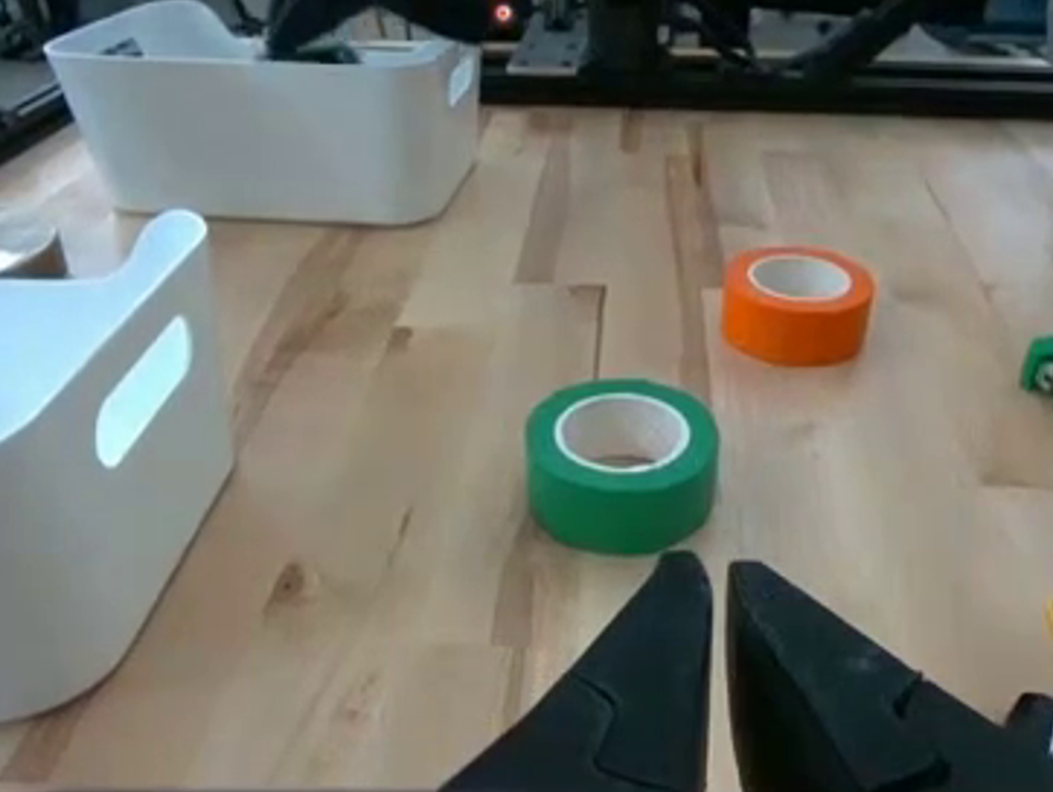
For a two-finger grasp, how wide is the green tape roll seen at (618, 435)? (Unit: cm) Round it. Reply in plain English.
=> About 6 centimetres across.
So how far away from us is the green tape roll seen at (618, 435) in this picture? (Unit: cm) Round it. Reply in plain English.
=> Estimated at 32 centimetres.
